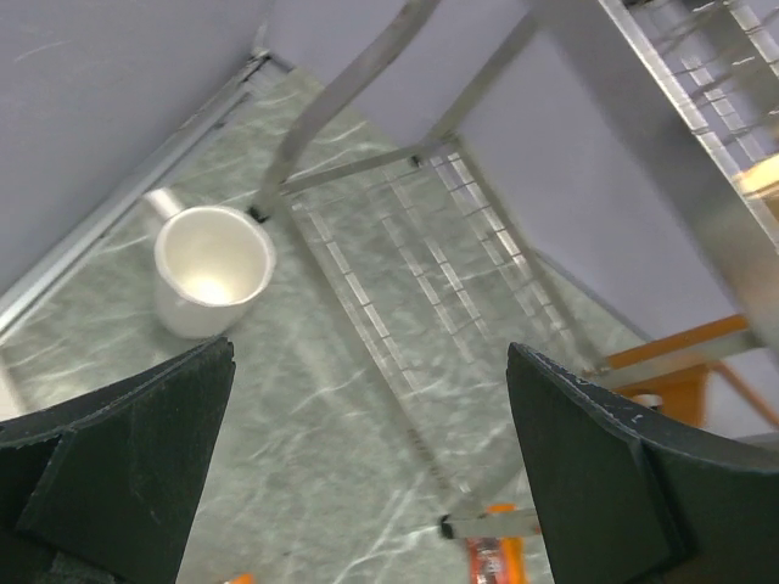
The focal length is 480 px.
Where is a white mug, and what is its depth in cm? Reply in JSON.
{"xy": [214, 258], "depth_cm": 40.1}
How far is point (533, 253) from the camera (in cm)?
61.9
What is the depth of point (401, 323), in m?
0.56
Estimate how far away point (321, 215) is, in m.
0.56
